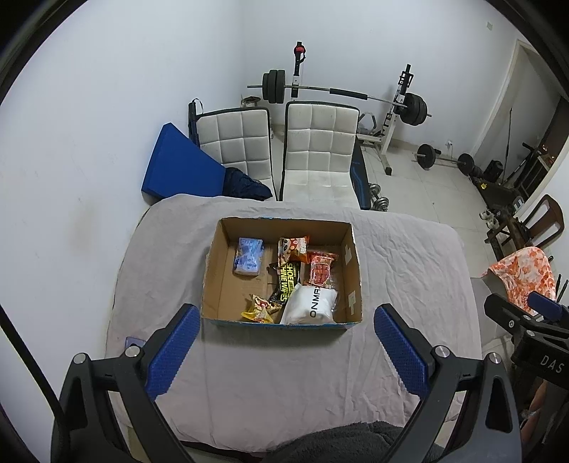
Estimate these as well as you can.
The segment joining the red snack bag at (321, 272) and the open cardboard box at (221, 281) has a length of 0.248 meters.
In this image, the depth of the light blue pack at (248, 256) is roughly 0.528 meters.
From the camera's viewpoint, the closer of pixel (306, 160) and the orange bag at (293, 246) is the orange bag at (293, 246).
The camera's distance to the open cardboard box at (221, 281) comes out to 0.517 meters.
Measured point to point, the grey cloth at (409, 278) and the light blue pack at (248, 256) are 0.454 meters apart.
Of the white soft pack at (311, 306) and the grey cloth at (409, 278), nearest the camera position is the white soft pack.
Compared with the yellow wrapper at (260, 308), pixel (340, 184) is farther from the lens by 0.718 meters.
